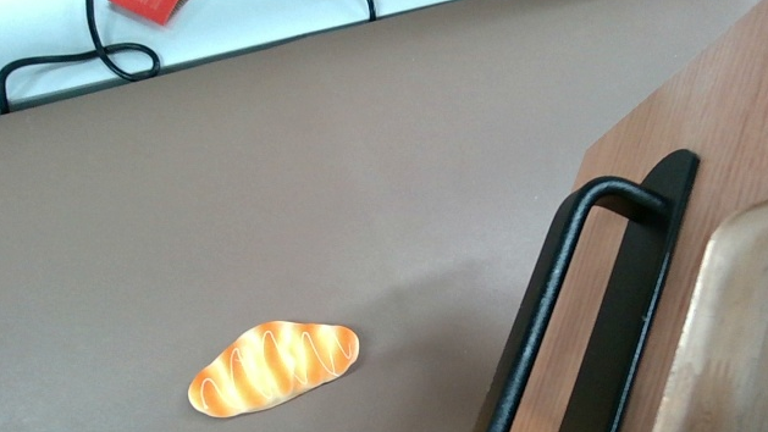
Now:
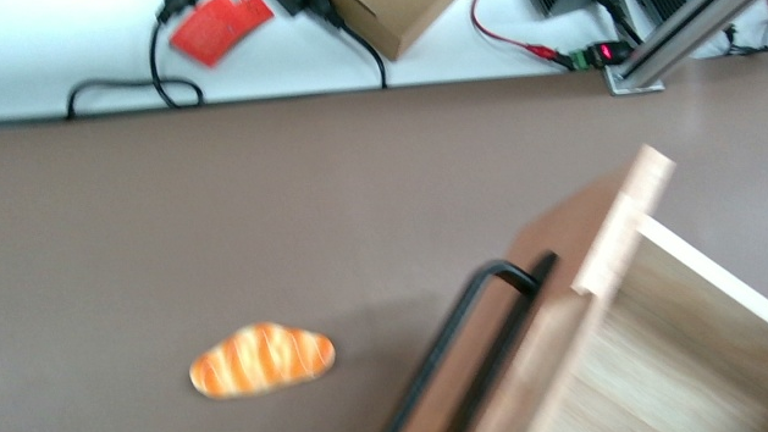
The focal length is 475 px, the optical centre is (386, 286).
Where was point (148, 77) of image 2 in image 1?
[90, 48]
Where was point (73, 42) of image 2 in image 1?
out of view
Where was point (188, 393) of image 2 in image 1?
[188, 416]
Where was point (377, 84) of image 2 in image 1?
[365, 18]
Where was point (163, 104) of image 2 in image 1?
[113, 77]
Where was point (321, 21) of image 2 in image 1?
out of view
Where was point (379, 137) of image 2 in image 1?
[377, 79]
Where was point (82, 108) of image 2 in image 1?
[17, 94]
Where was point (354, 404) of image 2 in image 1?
[394, 404]
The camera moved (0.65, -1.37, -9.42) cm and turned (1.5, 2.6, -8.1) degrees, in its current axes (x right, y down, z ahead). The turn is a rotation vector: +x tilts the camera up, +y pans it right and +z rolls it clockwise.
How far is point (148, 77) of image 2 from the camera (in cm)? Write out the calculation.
Match in image 1: (90, 48)
Lens distortion: small
Corrected for the turn = (90, 48) rotated by (-1.5, -2.6, 8.1) degrees = (100, 16)
Disparity in y = 16 − 77 = -61 px
Pixels from centre = 16 − 286 = -270 px
Depth = (focal length × move down − pixels from centre × move ahead) ÷ disparity = (475 × (-1.37) − (-270) × (-9.42)) ÷ (-61) = (-650.75 − 2543.4) ÷ (-61) = -3194.15 ÷ (-61) = 52.4 cm
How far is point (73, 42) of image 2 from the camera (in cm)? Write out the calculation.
Match in image 1: out of view, so can't triangulate
Estimated depth ≈ 50.3 cm
